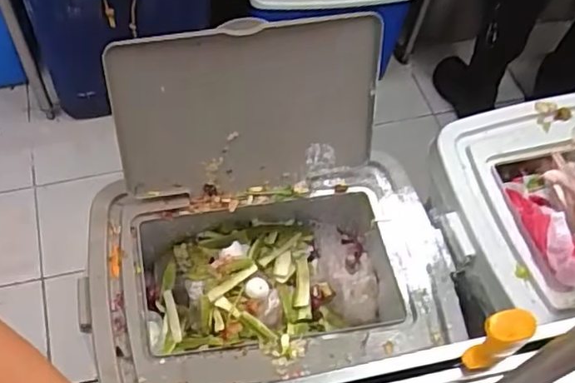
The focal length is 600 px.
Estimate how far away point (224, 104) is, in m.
0.804
